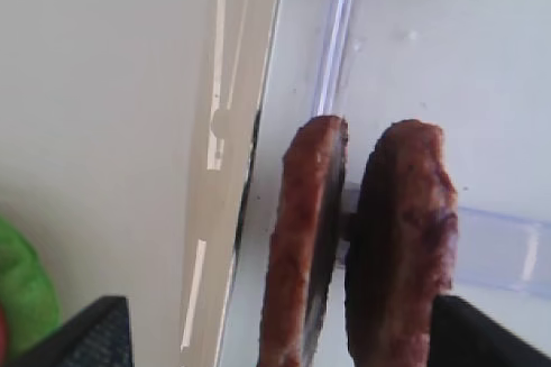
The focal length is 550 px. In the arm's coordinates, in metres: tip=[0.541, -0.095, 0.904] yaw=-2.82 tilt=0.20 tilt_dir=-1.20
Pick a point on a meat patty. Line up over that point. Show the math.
Meat patty: at (404, 234)
Spot straight below the gripper: (279, 293)
Offset right in the picture ≈ 0.033 m
Offset up in the picture ≈ 0.017 m
Picture right, in the arm's axes = (cos(yaw), sin(yaw)) = (cos(-2.82), sin(-2.82)) = (-0.949, -0.316)
Picture up, in the arm's axes = (-sin(yaw), cos(yaw)) = (0.316, -0.949)
Move = offset right * picture right + offset up * picture up = 0.033 * (-0.949, -0.316) + 0.017 * (0.316, -0.949) = (-0.026, -0.027) m
Goal = tip + move = (0.541, -0.095) + (-0.026, -0.027) = (0.515, -0.122) m
Length of the move = sqrt((-0.026)^2 + (-0.027)^2) = 0.037 m
Lined up before the move (within 0.02 m)? 0.037 >= 0.02, so no
